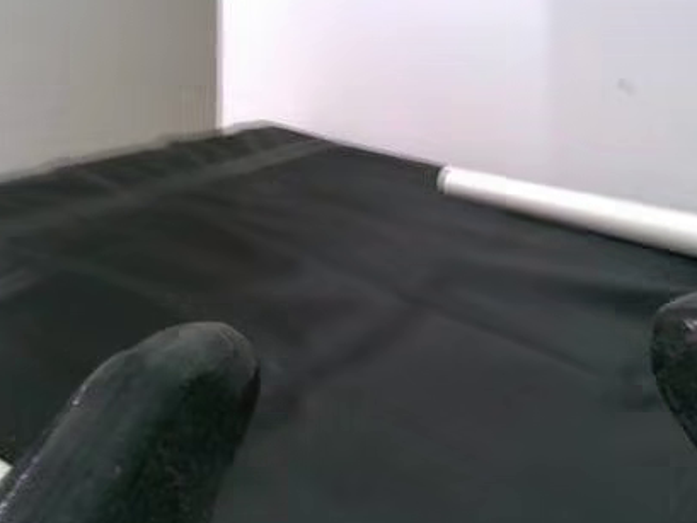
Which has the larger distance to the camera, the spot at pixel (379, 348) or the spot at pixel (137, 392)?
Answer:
The spot at pixel (379, 348) sits farther back.
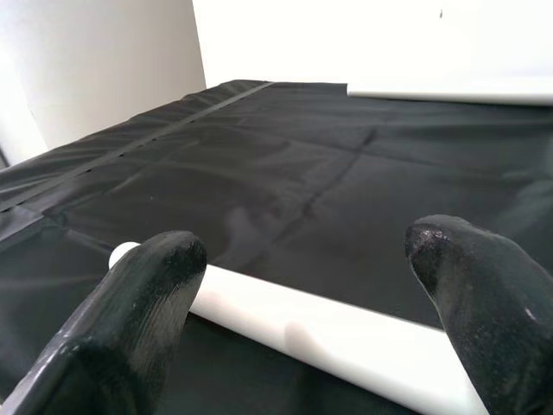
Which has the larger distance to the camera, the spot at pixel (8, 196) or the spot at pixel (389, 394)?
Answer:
The spot at pixel (8, 196) sits farther back.
